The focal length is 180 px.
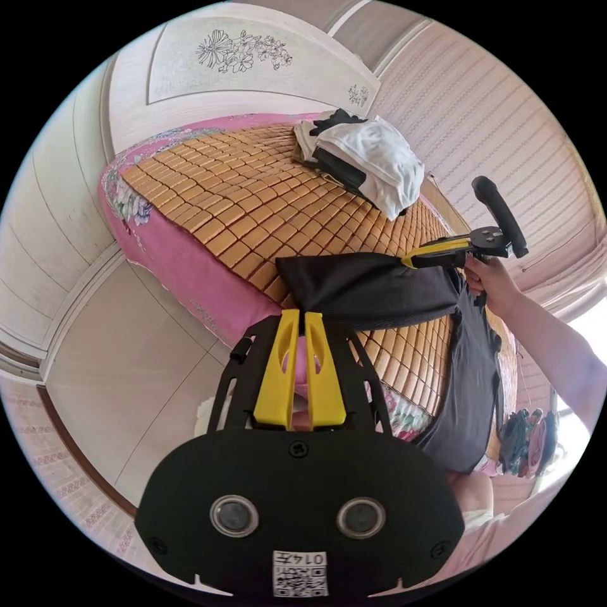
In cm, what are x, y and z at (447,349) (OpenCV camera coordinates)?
(38.2, 10.5, 38.1)

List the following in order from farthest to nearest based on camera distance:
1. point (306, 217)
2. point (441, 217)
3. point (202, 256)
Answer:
point (441, 217) → point (306, 217) → point (202, 256)

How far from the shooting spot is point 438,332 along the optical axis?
380mm

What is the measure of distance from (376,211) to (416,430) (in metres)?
0.58

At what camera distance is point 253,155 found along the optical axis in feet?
1.17

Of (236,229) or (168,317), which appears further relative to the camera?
(168,317)

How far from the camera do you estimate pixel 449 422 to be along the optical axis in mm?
293

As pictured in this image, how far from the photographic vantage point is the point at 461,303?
483 mm

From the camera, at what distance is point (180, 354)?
662 mm

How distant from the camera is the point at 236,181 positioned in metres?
0.30

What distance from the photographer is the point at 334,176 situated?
1.346 feet

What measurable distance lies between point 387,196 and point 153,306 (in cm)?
102.2

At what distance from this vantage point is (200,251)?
23.0 cm

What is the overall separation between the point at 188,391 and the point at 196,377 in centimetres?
7.3

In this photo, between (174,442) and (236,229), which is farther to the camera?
(174,442)

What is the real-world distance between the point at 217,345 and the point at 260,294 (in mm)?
632

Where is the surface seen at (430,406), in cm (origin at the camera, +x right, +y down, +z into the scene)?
(26.4, 20.4, 28.7)
